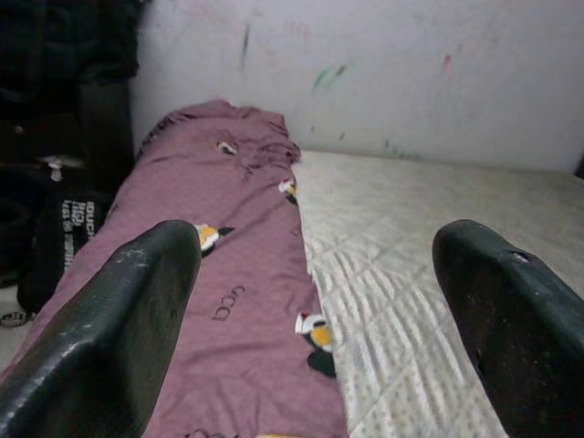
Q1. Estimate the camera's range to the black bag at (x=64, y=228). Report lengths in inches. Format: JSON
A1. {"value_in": 40.6}

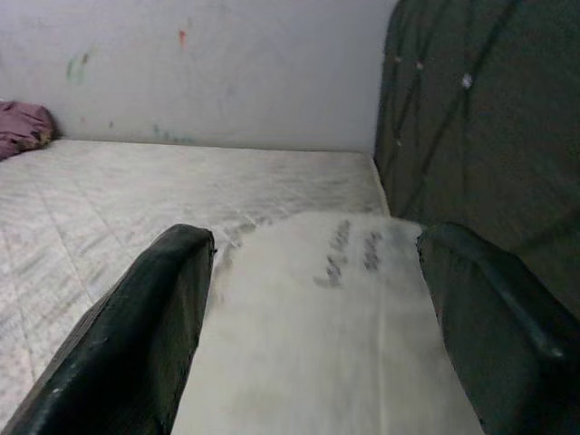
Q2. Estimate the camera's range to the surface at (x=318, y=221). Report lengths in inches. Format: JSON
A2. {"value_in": 21.2}

